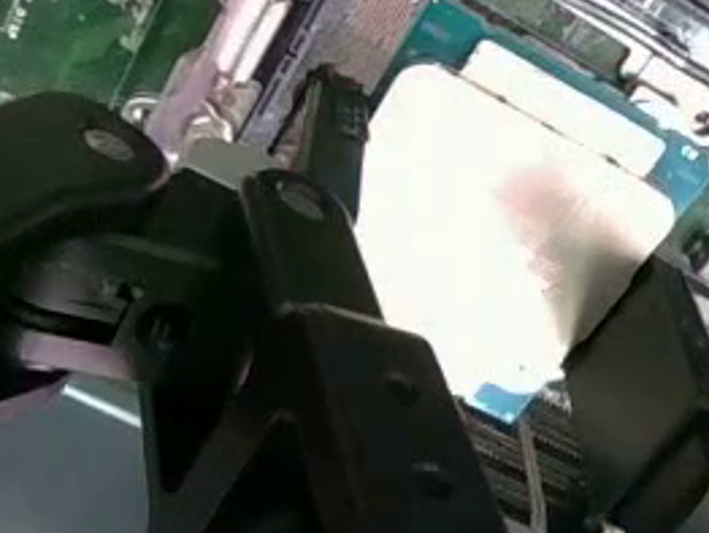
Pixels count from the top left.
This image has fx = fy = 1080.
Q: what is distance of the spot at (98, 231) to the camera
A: about 105mm
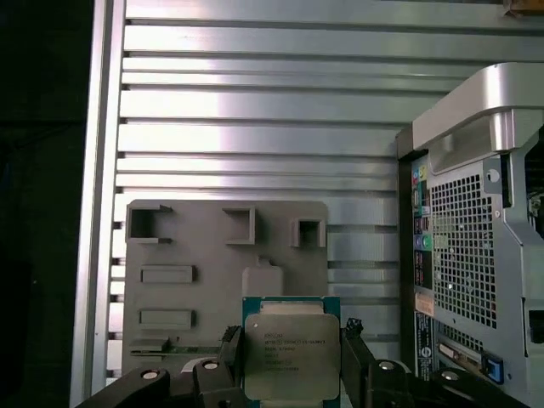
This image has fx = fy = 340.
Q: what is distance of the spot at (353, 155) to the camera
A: about 384mm
